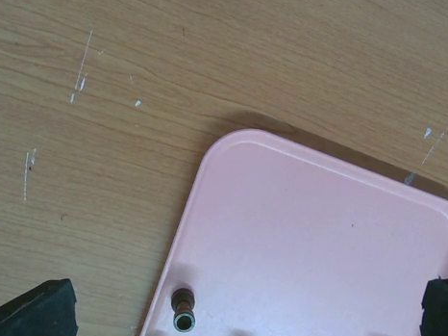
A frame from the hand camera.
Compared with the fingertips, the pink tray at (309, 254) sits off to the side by 4 cm to the right.
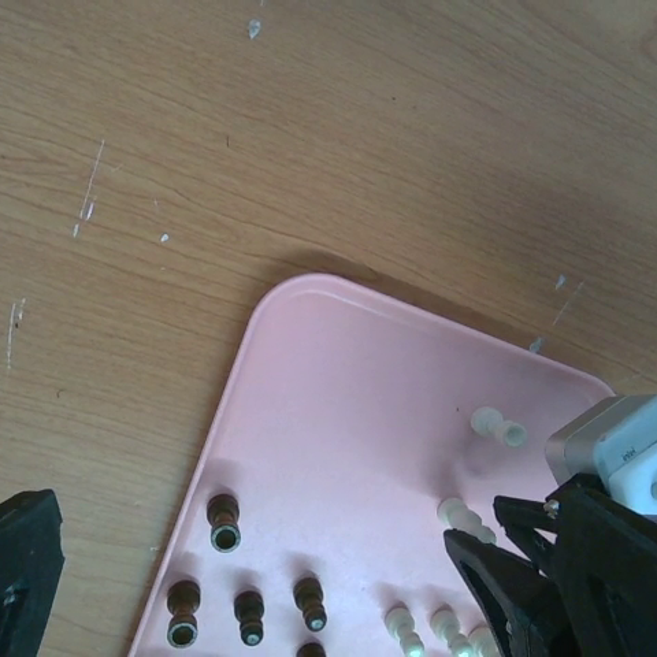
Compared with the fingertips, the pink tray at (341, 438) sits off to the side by 2 cm to the right.
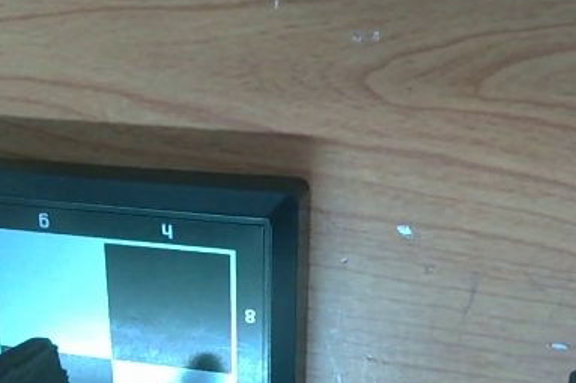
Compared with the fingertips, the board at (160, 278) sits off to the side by 4 cm to the left.
